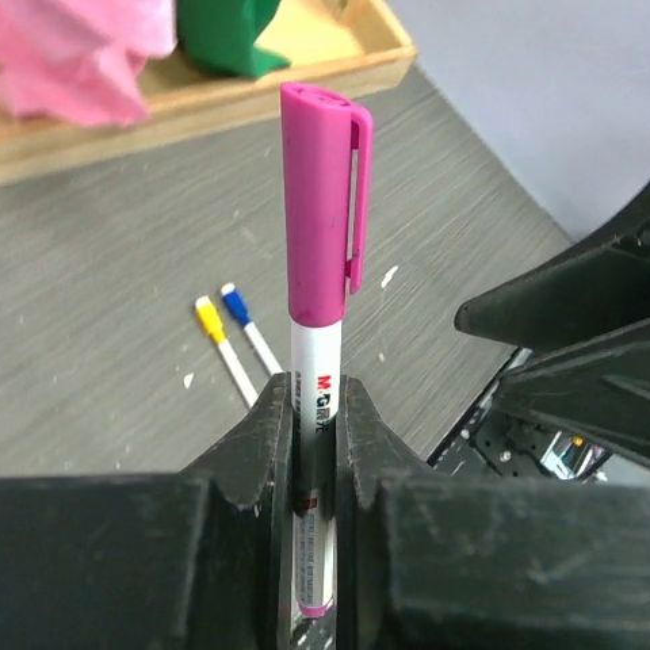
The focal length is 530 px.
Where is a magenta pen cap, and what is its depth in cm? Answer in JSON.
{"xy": [325, 127], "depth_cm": 8.6}
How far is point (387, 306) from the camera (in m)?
0.54
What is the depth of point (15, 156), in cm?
40.8
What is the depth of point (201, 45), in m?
0.47
